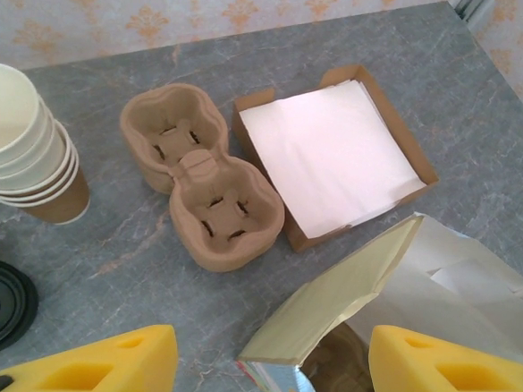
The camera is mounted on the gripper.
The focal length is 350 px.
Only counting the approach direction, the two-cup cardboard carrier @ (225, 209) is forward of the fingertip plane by 29.2 cm.
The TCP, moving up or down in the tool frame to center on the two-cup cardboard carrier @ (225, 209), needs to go 10.1 cm down.
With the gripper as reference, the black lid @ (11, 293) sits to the left.
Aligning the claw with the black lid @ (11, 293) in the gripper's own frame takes 26.0 cm left and 15.2 cm down.
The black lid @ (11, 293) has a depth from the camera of 34.6 cm.
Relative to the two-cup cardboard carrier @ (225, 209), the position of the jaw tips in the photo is lower.
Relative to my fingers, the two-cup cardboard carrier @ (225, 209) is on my left.
